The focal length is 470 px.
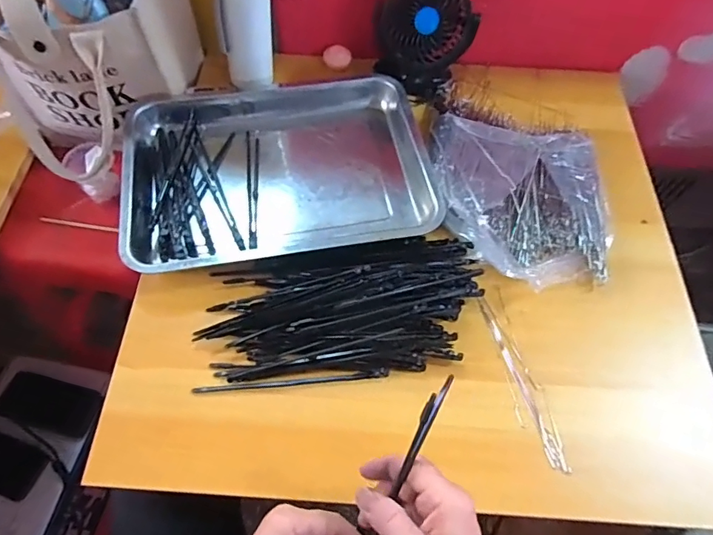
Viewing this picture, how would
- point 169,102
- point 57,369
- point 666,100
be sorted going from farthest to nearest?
point 57,369 → point 666,100 → point 169,102

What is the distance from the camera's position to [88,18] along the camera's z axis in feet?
1.657

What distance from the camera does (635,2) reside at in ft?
2.050

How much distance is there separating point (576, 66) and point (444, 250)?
38.5 cm

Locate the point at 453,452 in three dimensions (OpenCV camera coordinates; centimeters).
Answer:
(9.3, 17.8, 44.2)

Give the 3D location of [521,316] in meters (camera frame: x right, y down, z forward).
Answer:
(0.172, 0.052, 0.495)

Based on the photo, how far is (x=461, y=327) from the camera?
487 mm

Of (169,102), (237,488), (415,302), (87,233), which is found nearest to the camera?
(237,488)

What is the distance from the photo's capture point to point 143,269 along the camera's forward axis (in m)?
0.472

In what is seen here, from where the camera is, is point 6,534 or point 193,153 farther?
point 6,534

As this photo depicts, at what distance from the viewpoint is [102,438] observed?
0.414 metres

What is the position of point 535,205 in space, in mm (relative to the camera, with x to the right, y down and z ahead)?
(199, -68, 540)

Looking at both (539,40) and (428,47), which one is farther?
(539,40)

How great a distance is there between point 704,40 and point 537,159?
13.04 inches

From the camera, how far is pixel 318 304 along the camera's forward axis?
1.519 feet

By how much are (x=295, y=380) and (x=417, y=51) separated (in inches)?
17.08

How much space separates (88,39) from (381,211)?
14.26 inches

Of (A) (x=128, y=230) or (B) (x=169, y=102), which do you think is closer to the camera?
(A) (x=128, y=230)

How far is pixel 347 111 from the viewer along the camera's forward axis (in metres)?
0.647

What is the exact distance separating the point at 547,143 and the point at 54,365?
0.917 m

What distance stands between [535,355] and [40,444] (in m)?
0.756

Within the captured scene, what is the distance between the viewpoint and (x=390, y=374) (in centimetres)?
46.2

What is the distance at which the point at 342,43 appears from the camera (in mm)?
695
